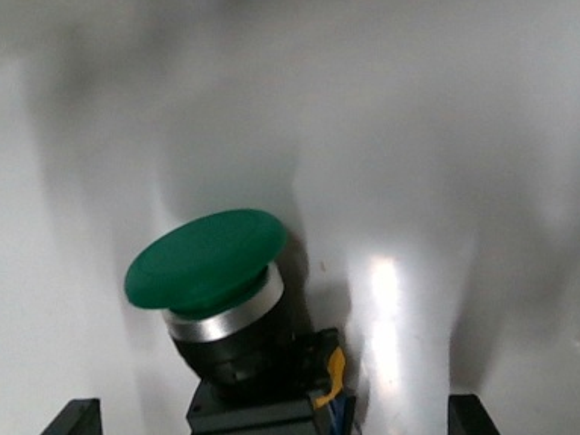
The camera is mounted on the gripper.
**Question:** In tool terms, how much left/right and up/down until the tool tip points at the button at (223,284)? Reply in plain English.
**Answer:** 9 mm to the left and 45 mm up, then it's aligned.

